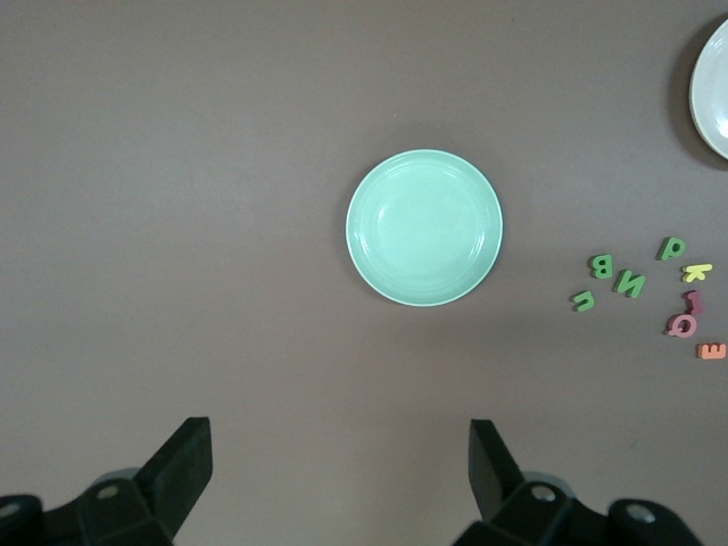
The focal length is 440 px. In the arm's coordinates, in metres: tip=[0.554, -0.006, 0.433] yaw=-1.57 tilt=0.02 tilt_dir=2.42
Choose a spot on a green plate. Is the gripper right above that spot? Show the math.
Green plate: pixel (423, 218)
Where the gripper would land: (364, 290)
Offset right in the picture ~ 0.080 m
Offset up in the picture ~ 0.096 m
Picture right, in the arm's axes = (cos(yaw), sin(yaw)) = (cos(-1.57), sin(-1.57)) = (0.001, -1.000)
Picture up, in the arm's axes = (-sin(yaw), cos(yaw)) = (1.000, 0.001)
Move = offset right * picture right + offset up * picture up = 0.080 * (0.001, -1.000) + 0.096 * (1.000, 0.001) = (0.096, -0.080) m
Goal = tip + move = (0.554, -0.006) + (0.096, -0.080) = (0.650, -0.086) m
Length of the move = sqrt(0.096**2 + (-0.080)**2) = 0.125 m
Lined up (within 0.02 m)? 0.125 >= 0.02, so no
